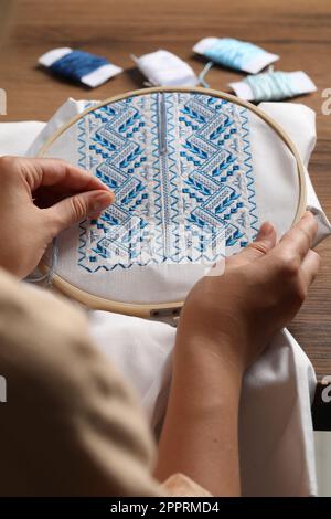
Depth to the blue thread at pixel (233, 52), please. 98.5 centimeters
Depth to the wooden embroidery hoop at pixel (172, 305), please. 77.8 centimeters
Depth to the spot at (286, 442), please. 73.9 centimeters
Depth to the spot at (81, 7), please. 105.4 centimeters
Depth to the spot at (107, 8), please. 105.2 centimeters
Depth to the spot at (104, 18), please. 104.2 centimeters
